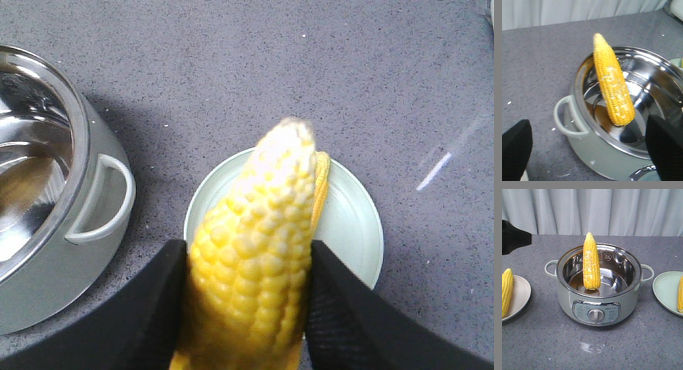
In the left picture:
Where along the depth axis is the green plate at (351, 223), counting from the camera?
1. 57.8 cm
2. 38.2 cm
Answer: 2
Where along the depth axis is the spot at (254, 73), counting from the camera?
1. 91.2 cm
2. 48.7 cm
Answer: 2
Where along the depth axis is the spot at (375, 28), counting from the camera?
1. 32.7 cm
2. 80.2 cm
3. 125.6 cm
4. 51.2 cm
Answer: 4
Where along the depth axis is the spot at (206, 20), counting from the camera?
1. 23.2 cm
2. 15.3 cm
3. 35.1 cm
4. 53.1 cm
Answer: 4
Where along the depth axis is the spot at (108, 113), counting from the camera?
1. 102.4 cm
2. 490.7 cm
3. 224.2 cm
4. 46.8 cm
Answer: 4
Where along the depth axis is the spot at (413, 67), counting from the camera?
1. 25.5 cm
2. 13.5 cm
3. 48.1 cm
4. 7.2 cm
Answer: 3
